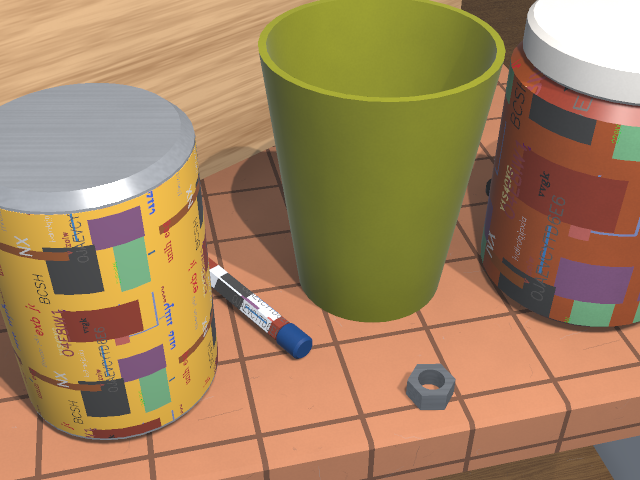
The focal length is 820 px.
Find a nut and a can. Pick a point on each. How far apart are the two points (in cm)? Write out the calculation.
Nut: pixel (432, 378), depth ≈ 31.8 cm
Can: pixel (105, 258), depth ≈ 24.4 cm
Gap across the image ≈ 11.8 cm
Depth gap = 31.8 - 24.4 = 7.4 cm
Distance = √(gap across the image² + depth gap²) = √(11.8² + 7.4²) = 13.9 cm
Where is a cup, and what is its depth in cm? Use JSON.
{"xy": [376, 152], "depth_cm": 28.2}
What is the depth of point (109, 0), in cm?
34.6
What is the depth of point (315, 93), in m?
0.273
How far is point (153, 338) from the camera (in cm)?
27.2
